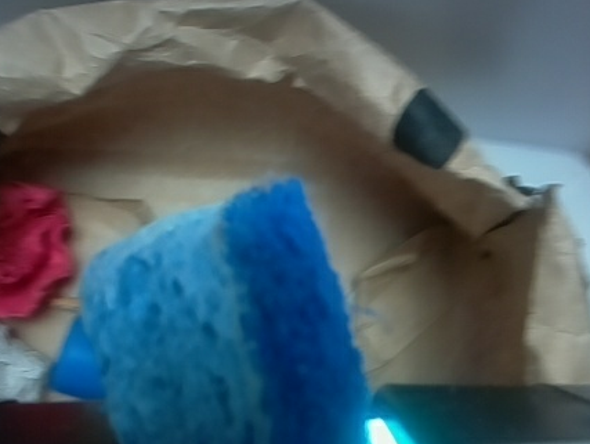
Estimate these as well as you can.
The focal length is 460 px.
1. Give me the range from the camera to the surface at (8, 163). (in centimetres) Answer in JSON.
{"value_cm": 18.2}
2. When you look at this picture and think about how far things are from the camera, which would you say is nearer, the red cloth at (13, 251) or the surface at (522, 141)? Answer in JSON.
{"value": "red cloth at (13, 251)"}
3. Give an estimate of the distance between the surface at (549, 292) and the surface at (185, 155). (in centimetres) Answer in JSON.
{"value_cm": 15.7}
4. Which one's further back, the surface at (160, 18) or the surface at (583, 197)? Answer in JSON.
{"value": "surface at (583, 197)"}
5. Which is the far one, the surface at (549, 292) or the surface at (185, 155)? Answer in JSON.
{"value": "surface at (185, 155)"}
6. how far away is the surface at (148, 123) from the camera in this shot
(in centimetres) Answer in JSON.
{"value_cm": 20.1}
